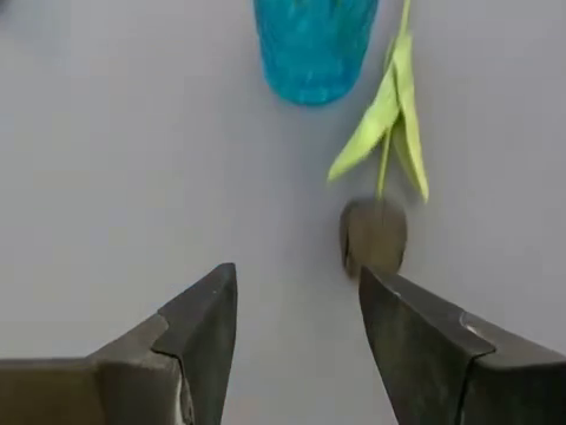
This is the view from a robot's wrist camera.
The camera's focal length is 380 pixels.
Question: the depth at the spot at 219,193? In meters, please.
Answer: 0.236

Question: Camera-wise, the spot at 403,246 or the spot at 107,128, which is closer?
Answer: spot at 403,246

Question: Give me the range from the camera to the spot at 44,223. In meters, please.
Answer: 0.234

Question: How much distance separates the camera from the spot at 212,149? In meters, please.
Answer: 0.242

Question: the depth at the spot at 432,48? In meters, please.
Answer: 0.253

